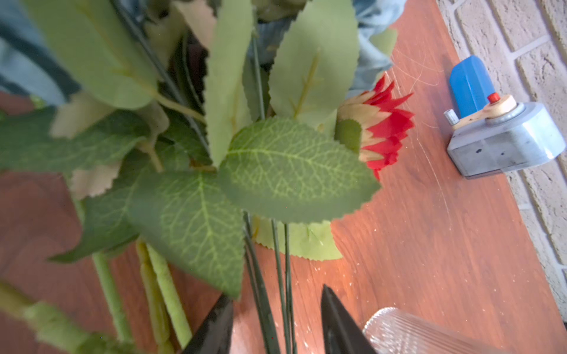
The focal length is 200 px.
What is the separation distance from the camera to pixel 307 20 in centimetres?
6.5

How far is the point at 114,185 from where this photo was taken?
65 millimetres

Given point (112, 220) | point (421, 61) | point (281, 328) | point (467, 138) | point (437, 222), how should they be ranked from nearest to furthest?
point (112, 220) → point (281, 328) → point (437, 222) → point (467, 138) → point (421, 61)

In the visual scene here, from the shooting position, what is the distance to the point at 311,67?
0.231 feet

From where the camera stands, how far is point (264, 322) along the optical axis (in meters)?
0.10

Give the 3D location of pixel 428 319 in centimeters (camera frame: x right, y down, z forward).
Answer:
(14.7, 12.6, 19.5)

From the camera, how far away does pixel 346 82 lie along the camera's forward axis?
72mm

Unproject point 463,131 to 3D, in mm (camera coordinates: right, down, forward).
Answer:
(252, -66, 271)

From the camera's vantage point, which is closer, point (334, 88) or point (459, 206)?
point (334, 88)

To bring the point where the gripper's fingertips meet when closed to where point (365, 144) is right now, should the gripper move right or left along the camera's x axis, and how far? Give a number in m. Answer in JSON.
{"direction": "right", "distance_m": 0.052}

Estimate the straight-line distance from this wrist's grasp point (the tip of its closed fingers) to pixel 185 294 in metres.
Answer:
0.06

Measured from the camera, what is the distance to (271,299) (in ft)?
0.44

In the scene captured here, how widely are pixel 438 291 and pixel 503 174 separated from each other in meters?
0.32

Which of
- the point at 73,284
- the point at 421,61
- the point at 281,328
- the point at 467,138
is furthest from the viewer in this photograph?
the point at 421,61

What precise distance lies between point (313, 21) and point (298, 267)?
13.5 centimetres

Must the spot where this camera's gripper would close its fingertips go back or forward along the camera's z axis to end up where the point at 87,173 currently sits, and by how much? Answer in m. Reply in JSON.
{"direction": "back", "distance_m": 0.037}

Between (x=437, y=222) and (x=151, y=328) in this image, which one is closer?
(x=151, y=328)

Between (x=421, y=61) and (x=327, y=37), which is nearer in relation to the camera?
(x=327, y=37)

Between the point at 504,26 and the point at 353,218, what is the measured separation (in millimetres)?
491

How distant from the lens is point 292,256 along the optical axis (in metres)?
0.15

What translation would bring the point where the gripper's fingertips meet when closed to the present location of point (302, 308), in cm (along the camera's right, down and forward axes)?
(1.7, 3.3, 4.6)

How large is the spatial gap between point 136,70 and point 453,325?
32.2cm

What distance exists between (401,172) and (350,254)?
120 millimetres

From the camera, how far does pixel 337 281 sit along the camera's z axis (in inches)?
6.24

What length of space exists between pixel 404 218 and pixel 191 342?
0.22m

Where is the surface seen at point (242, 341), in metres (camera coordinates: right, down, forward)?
(-0.022, 0.090, 0.121)

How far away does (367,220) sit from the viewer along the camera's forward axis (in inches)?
7.39
